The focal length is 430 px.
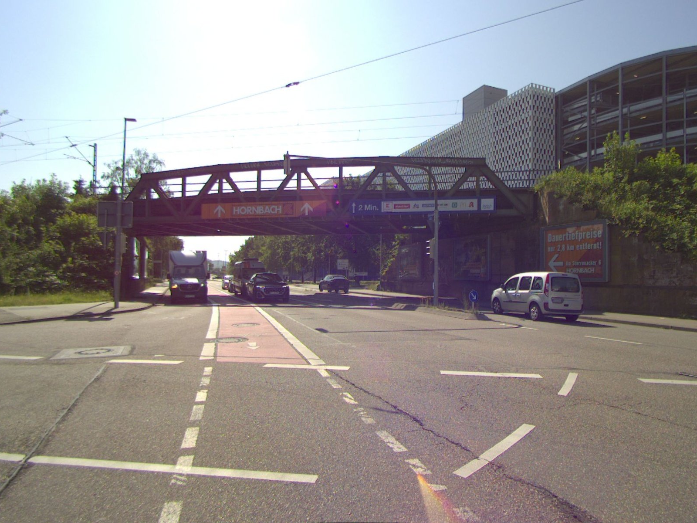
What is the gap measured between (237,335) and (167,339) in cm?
160

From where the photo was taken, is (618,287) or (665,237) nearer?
(665,237)

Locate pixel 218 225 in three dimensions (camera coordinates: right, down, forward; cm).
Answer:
(-1068, -284, 3556)

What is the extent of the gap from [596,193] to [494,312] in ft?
30.1

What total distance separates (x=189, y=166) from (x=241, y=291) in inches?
366

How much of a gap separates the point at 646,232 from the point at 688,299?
10.4 ft

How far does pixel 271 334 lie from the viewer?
10645 millimetres

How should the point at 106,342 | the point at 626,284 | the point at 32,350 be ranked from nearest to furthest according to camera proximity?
the point at 32,350
the point at 106,342
the point at 626,284

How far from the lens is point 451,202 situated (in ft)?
84.9

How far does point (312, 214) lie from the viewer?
2842 cm

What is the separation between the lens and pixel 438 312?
55.5ft

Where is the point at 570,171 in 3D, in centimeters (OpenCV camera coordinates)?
(1218, -470, 2321)

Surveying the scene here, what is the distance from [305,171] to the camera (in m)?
28.7

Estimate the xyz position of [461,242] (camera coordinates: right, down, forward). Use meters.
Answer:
(7.85, -1.28, 29.66)

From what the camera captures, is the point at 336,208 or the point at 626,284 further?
the point at 336,208

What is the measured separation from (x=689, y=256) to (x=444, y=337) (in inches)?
509

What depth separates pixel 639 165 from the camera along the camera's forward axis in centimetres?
2201

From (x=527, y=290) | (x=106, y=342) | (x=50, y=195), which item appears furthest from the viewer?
(x=50, y=195)

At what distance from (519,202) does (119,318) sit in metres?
21.6

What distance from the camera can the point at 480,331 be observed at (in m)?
11.6

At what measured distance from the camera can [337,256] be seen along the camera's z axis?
66.2 metres

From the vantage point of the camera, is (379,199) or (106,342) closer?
(106,342)

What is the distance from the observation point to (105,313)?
16.2 metres
